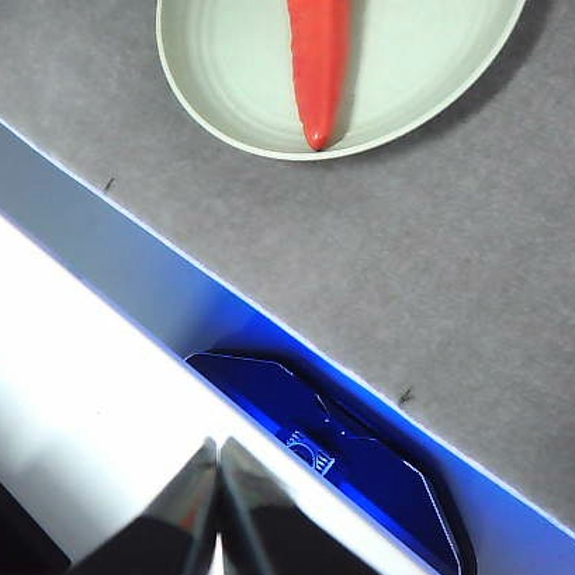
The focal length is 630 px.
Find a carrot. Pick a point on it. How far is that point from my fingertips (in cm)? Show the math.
Where the fingertips would meet: pixel (220, 457), depth ≈ 13.4 cm
Carrot: pixel (319, 21), depth ≈ 33.3 cm
Forward = object depth - fingertip depth = 33.3 - 13.4 = 19.9 cm
Right of the fingertips ≈ 5.2 cm
Down from the fingertips ≈ -19.0 cm
Straight-line distance = sqrt(forward^2 + right^2 + down^2) = sqrt(19.9^2 + 5.2^2 + (-19.0)^2) = 28.0 cm
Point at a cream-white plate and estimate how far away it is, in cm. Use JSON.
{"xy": [421, 49], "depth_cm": 33.3}
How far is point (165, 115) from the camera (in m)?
0.388
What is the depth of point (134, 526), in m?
0.093
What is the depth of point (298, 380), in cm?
99.2
